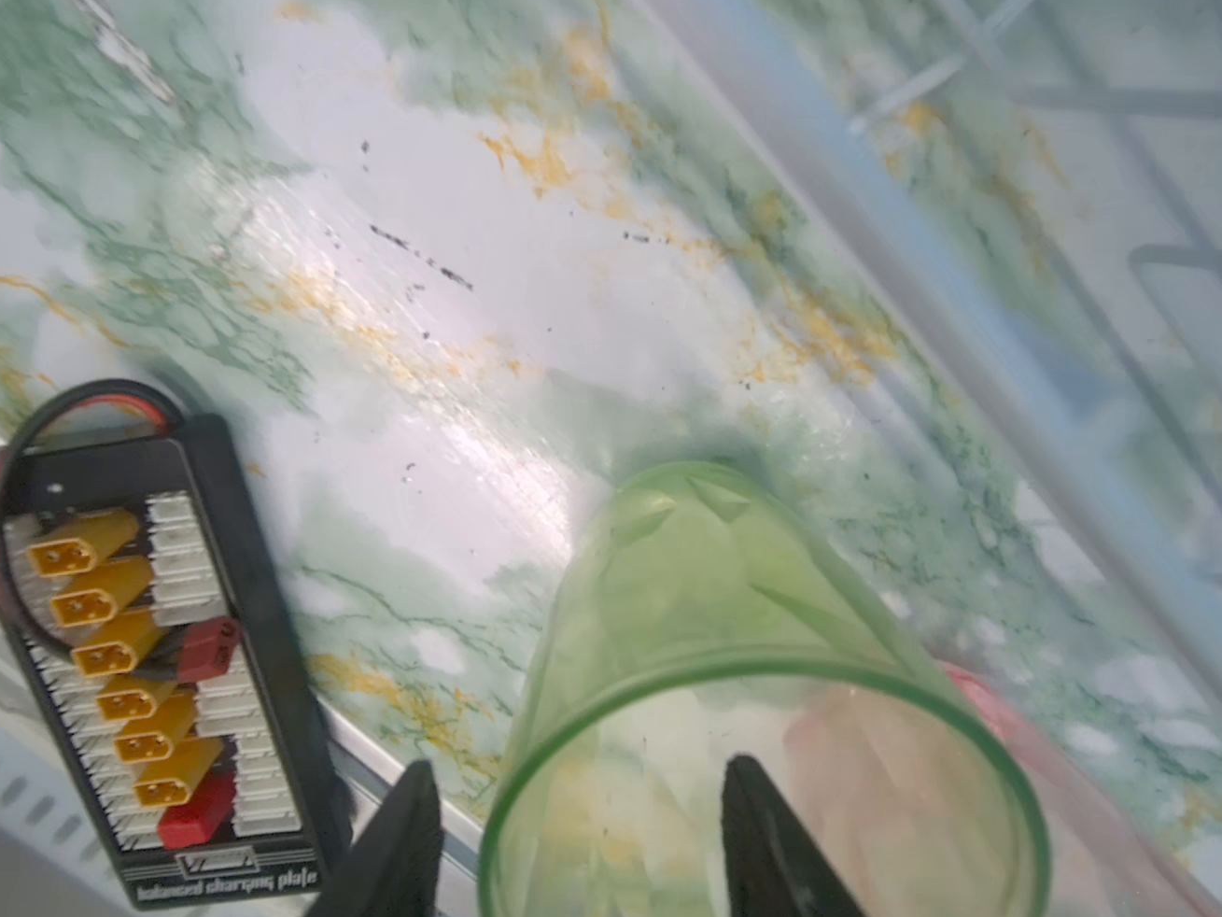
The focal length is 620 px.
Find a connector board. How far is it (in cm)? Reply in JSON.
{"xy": [182, 713], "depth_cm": 17.5}
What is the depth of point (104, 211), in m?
0.154
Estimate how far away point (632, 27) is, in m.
0.136
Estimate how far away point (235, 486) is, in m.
0.170
